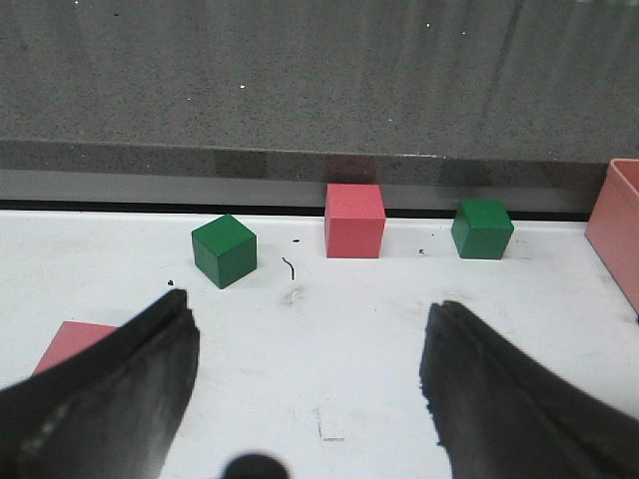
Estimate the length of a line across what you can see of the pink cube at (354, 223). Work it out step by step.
Physical span ≈ 8.0 cm
Edges: (354, 185), (354, 256)
Apparent span = 256 − 185 = 71 px
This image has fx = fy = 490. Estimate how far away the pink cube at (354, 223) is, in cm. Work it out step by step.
Depth = focal length × physical span / apparent span = 490 × 8.0 / 71 = 55.2 cm
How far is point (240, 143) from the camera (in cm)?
54.4
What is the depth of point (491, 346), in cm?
9.3
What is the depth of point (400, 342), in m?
0.468
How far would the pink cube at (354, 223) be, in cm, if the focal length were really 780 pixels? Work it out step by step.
Depth = focal length × physical span / apparent span = 780 × 8.0 / 71 = 87.9 cm
